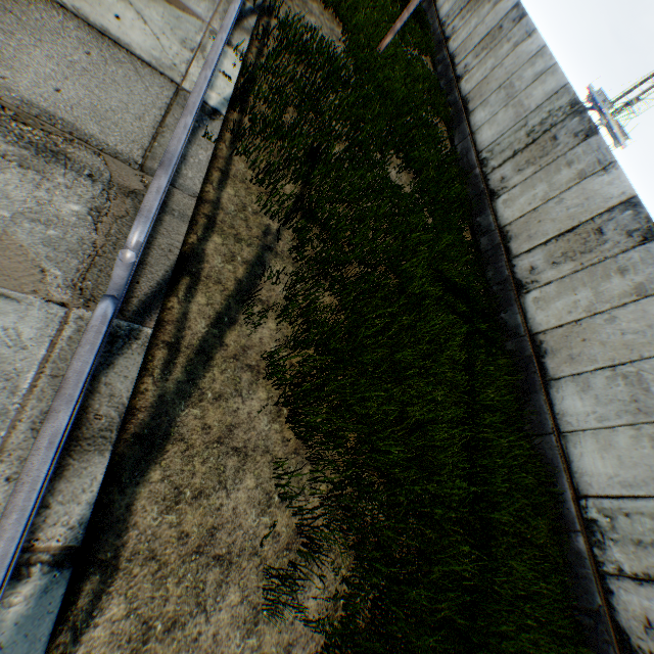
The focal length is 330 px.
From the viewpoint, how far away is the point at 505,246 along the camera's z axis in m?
9.70

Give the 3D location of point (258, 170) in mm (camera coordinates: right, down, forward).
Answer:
(-1184, -2693, 5613)

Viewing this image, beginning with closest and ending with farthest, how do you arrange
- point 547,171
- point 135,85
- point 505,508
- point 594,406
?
point 135,85
point 505,508
point 594,406
point 547,171

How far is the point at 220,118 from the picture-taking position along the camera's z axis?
5242mm

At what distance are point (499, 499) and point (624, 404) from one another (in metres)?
3.27

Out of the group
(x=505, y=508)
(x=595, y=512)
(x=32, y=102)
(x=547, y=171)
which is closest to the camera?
(x=32, y=102)

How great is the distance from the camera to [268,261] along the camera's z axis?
500cm

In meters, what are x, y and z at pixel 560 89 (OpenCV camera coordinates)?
(7.08, -7.21, 9.92)

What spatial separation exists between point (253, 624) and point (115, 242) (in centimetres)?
413

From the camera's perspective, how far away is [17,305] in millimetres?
2824

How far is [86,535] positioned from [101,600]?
50cm

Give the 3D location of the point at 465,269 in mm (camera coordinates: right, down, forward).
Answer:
(3864, -1611, 9125)

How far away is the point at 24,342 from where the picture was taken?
9.05ft

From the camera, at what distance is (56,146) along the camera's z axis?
11.5ft

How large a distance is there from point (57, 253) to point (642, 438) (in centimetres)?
937

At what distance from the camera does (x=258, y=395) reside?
4.09 meters

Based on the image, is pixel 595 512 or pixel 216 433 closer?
pixel 216 433

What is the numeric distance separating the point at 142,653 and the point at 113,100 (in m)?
5.85

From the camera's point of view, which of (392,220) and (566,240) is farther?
(566,240)

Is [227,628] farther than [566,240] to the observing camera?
No

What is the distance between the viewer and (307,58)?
7965 mm

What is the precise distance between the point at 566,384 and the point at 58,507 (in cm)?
886

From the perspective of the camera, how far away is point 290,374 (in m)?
4.21
